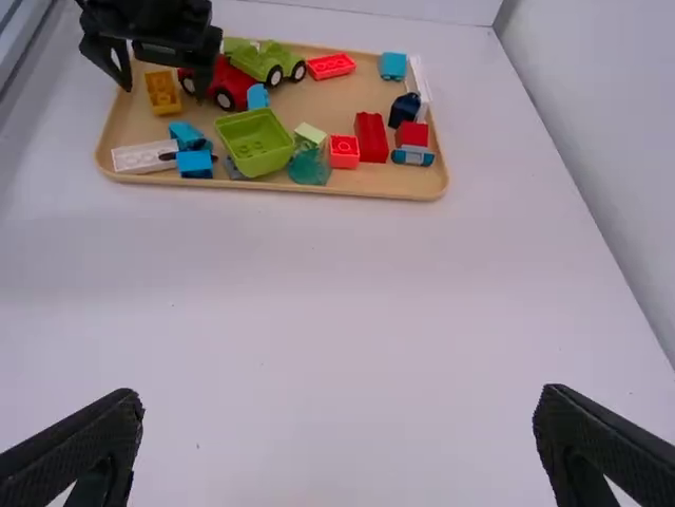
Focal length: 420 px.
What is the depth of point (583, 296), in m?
0.430
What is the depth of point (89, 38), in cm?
37.1
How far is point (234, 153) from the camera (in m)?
0.398
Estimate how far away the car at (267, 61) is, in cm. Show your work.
Real span ≈ 8.2 cm
Opposite edges: (240, 45), (299, 81)
Span in pixels = √((299 - 240)² + (81 - 45)²) = 69 px
Distance = focal length × real span / span in pixels = 420 × 8.2 / 69 = 49.9 cm
